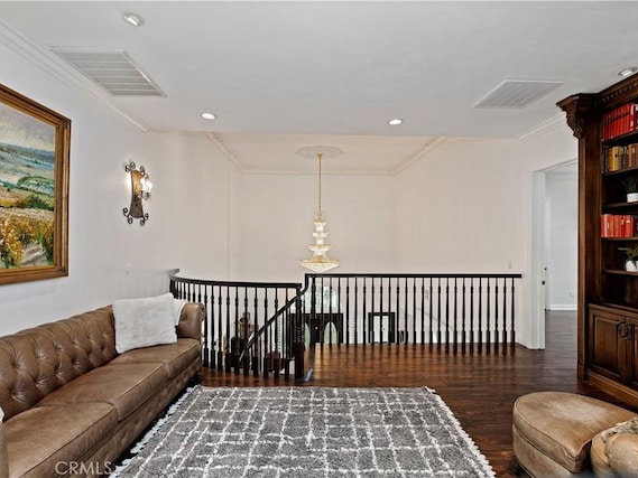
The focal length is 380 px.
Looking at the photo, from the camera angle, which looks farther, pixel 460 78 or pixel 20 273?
pixel 460 78

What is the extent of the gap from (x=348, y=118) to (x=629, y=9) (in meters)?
2.53

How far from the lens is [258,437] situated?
276 centimetres

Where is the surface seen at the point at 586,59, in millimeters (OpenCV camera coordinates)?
(2126, -1422, 2972)

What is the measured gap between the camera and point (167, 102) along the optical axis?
12.6 ft

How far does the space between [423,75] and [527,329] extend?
3.90m

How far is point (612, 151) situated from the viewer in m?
3.72

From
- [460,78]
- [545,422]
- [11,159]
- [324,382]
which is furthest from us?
[324,382]

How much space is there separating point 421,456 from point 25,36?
3955 millimetres

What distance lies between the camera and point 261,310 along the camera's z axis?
9.43 meters

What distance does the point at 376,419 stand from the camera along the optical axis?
3039 millimetres

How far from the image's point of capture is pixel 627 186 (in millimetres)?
3677

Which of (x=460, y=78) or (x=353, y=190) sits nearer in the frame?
(x=460, y=78)

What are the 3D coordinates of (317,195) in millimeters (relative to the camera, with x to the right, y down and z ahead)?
(-23, -1125, 9712)

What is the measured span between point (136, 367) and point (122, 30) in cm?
243

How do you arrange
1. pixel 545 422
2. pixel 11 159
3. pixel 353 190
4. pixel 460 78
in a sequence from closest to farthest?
pixel 545 422 < pixel 11 159 < pixel 460 78 < pixel 353 190

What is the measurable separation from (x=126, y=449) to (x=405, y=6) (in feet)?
11.1

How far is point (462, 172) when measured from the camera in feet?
22.1

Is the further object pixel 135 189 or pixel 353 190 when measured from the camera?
pixel 353 190

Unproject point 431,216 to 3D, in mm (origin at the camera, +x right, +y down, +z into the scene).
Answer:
(2328, -464, 7794)

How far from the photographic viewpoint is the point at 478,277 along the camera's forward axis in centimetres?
539

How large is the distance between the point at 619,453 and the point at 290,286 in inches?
117

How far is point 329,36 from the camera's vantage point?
260cm
